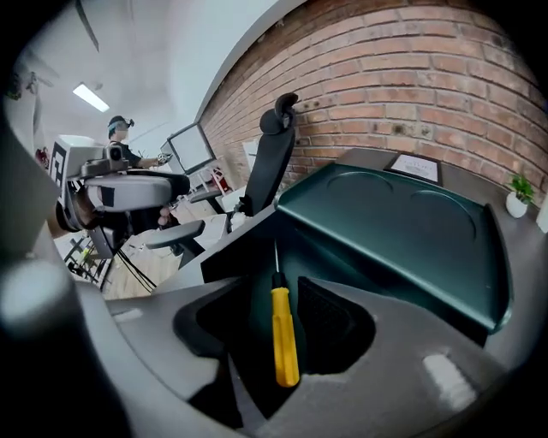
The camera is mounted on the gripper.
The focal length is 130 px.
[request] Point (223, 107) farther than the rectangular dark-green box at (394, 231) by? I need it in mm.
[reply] How much farther point (223, 107) is than the rectangular dark-green box at (394, 231) from the camera: 919 mm.
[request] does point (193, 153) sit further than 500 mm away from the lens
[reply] yep
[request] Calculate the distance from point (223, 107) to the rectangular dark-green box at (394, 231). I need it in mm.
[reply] A straight line from point (223, 107) to the rectangular dark-green box at (394, 231) would be 1523 mm long.
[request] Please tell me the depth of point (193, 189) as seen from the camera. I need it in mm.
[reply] The estimated depth of point (193, 189) from the camera is 2823 mm.
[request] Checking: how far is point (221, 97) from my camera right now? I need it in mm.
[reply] The camera sees point (221, 97) at a depth of 925 mm.
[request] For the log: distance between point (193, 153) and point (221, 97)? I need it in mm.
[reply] Point (193, 153) and point (221, 97) sit about 619 mm from each other.
